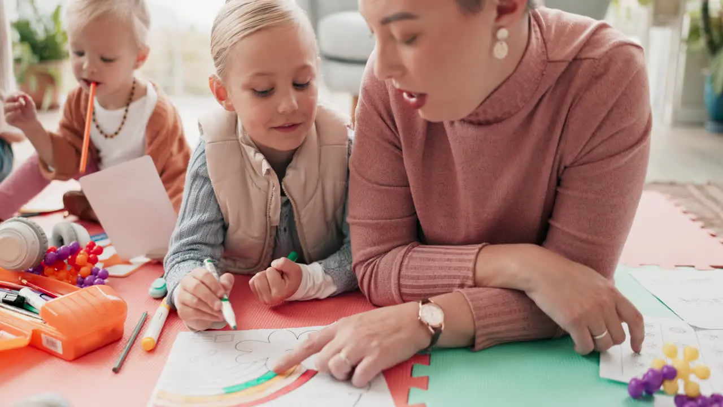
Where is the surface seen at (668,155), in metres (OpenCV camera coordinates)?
(1.15, -0.18, 2.54)

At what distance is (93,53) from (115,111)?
0.15 metres

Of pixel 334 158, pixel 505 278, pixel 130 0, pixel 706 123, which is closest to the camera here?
pixel 505 278

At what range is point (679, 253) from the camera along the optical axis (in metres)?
1.53

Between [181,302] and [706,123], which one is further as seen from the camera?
[706,123]

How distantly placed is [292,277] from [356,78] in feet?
5.09

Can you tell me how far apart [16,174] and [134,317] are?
70 cm

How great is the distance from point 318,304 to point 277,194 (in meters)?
0.21

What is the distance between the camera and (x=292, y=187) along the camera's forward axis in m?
1.22

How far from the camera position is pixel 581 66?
0.96 metres

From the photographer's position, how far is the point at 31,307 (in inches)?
44.7

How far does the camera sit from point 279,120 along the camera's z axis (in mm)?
1140

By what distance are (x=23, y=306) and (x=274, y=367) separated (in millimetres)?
481

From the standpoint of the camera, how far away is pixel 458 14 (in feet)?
2.81

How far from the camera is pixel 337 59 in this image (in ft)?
8.73

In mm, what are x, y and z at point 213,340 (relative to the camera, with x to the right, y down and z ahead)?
(-232, 215, 1065)

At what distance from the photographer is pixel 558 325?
1.02 metres

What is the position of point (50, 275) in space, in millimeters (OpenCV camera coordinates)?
(-595, 138, 1298)

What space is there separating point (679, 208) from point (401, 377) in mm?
1229

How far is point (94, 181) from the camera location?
4.60 ft

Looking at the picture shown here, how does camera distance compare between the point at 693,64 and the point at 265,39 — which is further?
the point at 693,64

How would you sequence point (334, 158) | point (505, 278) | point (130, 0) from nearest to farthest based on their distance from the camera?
point (505, 278) < point (334, 158) < point (130, 0)

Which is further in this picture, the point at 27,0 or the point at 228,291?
the point at 27,0
